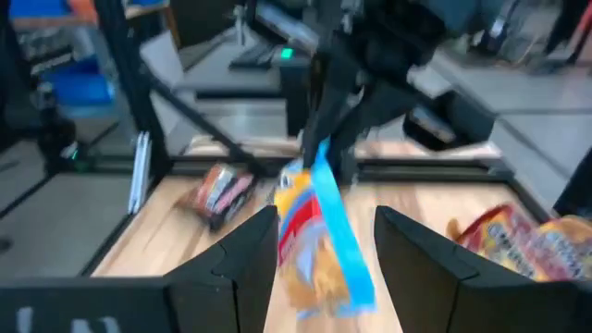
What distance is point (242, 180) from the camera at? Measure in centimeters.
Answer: 57.1 cm.
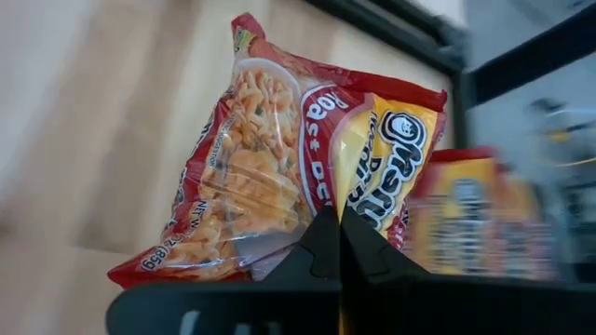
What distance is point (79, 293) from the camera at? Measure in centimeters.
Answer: 18.3 cm.
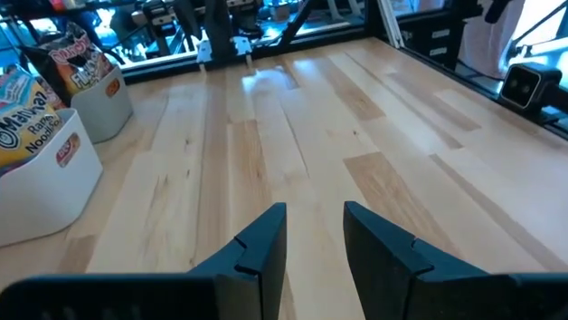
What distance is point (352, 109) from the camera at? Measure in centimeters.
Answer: 43.4 cm.
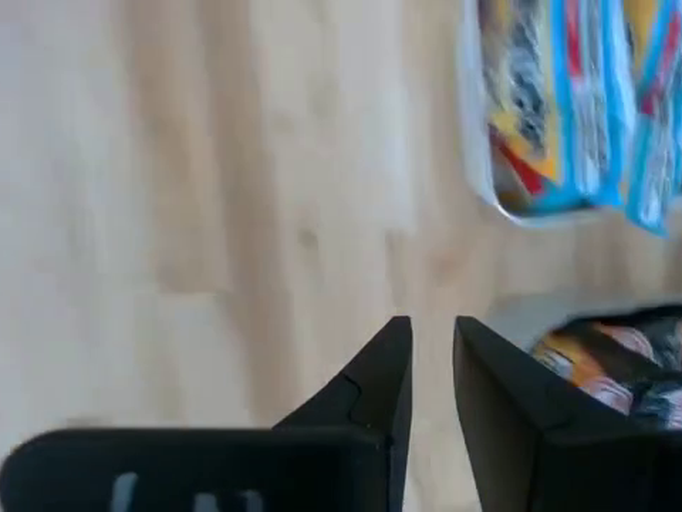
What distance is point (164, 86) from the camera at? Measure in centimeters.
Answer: 29.1 cm.
